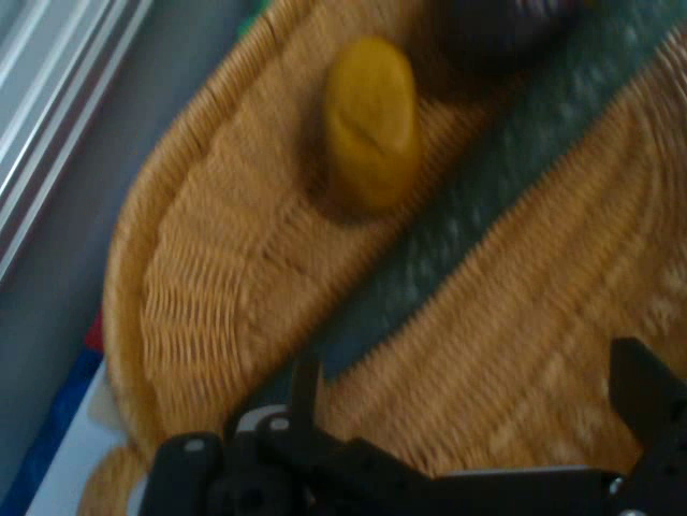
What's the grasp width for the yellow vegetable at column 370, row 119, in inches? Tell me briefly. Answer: To grasp the yellow vegetable at column 370, row 119, the gripper must open about 1.9 inches.
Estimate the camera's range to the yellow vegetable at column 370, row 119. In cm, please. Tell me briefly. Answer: Looking through the camera, the yellow vegetable at column 370, row 119 is about 32.2 centimeters away.
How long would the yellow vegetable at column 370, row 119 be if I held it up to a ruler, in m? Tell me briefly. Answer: The actual length of the yellow vegetable at column 370, row 119 is close to 0.091 meters.
